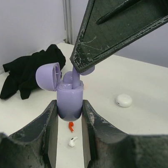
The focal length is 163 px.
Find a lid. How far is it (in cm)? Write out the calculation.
Location: (48, 76)
Edge pixels: (48, 63), (48, 90)
Apparent size = 90 − 63 = 27 px
True size ≈ 2.1 cm
Depth = focal length × true size / apparent size = 163 × 2.1 / 27 = 12.7 cm
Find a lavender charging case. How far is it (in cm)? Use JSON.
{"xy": [70, 97], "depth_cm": 11.7}
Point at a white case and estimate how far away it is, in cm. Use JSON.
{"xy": [124, 100], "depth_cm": 49.4}
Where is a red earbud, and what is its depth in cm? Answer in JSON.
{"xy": [71, 126], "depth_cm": 43.6}
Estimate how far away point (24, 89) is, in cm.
54.2
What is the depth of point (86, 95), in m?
0.550
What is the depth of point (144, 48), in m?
0.761
